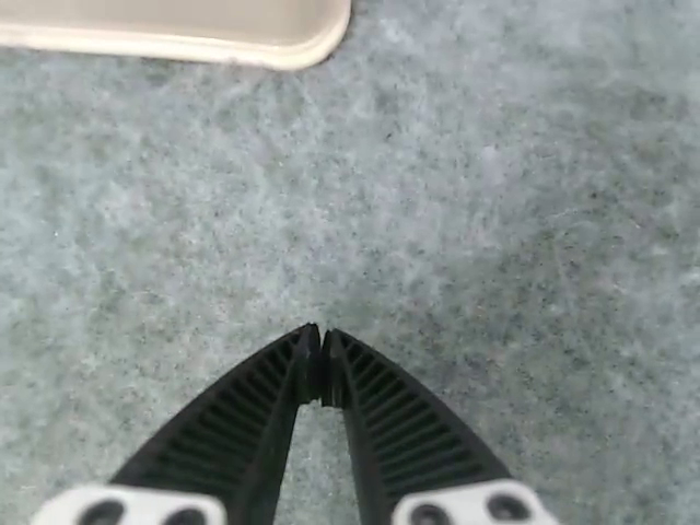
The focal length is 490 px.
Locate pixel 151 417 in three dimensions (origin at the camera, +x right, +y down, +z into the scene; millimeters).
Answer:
(-59, 44, 140)

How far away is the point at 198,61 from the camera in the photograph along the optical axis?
150 mm

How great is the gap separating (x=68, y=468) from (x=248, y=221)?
8.6 cm

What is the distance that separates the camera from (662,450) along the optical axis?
138 millimetres

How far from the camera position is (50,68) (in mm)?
151

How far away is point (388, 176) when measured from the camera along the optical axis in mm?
146

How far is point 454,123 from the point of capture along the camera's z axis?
5.78 inches

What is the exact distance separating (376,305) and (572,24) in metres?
0.103

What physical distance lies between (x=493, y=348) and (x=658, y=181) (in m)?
0.069

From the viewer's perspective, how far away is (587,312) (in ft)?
0.463

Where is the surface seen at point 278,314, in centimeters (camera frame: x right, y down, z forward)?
(-2.3, 1.5, 14.2)

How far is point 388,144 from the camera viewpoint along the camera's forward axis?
0.481ft

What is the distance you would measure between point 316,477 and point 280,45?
124 mm

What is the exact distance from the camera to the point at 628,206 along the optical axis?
14.4 cm

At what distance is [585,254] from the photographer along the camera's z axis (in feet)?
0.468

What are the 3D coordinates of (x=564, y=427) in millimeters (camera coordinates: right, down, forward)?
(58, 46, 138)

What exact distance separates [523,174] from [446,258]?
0.034m
